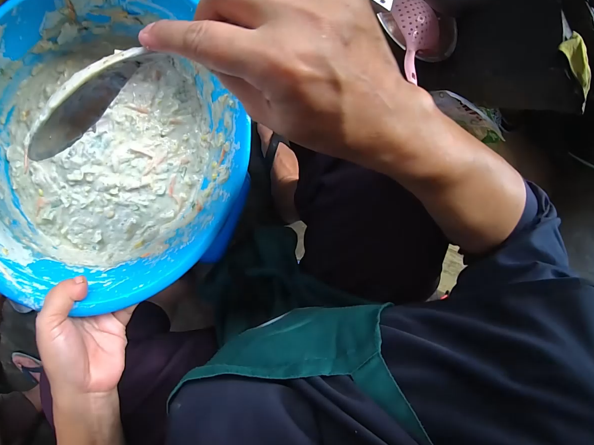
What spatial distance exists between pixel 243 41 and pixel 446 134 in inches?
4.77

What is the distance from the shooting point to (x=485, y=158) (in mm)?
179

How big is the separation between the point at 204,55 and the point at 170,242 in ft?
0.62

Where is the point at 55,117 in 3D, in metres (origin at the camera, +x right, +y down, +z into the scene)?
(-0.148, -0.068, 0.140)

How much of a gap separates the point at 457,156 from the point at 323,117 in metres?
0.10

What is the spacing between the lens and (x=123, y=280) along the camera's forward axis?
0.736 ft

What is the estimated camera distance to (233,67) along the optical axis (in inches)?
4.34

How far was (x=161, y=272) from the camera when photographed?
222 mm

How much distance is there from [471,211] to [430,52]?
0.66 metres

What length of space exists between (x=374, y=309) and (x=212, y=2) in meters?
0.23

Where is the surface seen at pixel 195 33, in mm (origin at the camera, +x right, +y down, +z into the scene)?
(-39, -79, 105)

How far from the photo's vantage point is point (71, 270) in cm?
22.6

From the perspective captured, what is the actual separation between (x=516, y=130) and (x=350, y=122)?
120.5cm

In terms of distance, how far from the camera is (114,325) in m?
0.21

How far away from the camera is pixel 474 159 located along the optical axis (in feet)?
0.57

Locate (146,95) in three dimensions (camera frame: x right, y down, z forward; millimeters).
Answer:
(-146, -129, 262)

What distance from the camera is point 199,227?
24.2cm

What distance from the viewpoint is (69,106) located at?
0.15 metres
